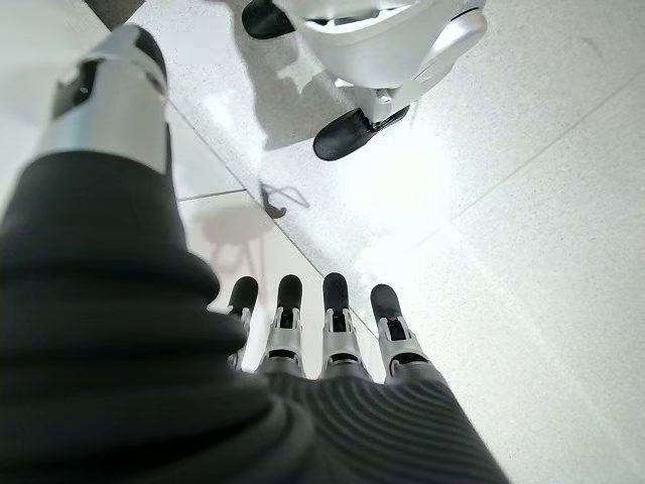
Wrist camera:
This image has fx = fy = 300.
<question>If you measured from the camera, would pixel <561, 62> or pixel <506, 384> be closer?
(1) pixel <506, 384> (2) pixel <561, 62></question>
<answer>2</answer>
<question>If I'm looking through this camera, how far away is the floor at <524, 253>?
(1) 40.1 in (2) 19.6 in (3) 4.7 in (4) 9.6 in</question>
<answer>2</answer>
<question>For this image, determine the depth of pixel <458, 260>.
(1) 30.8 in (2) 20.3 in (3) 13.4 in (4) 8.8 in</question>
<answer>2</answer>
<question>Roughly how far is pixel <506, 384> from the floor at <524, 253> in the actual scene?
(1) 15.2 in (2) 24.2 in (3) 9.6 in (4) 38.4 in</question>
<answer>3</answer>
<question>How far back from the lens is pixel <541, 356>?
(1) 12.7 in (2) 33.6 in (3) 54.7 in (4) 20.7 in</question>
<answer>4</answer>
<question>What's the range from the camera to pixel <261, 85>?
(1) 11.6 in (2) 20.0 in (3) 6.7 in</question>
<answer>2</answer>
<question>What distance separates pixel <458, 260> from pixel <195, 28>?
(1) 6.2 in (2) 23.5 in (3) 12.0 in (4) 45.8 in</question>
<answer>2</answer>
